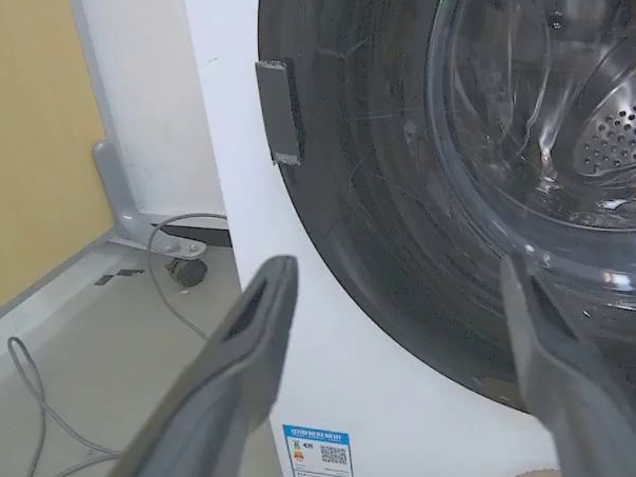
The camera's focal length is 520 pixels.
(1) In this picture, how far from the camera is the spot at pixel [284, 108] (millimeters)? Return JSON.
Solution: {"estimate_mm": 311}
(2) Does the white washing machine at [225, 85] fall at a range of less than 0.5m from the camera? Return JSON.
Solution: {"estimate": true}
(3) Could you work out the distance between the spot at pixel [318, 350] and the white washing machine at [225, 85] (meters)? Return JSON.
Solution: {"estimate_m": 0.229}
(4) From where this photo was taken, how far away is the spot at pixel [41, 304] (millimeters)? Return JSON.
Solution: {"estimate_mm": 982}
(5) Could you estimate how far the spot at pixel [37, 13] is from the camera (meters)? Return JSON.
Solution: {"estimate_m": 0.882}
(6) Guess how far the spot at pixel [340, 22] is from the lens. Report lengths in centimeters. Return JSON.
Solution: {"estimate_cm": 29.0}
